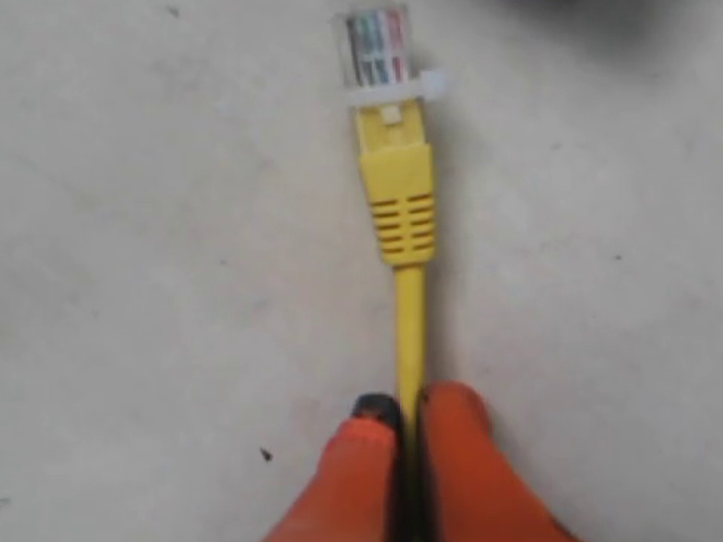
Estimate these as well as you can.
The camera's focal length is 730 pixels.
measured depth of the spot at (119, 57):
0.121 meters
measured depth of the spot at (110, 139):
0.123 meters
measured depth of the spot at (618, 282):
0.134 meters
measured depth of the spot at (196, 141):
0.124 meters
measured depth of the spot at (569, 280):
0.134 meters
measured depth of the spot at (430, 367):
0.135 meters
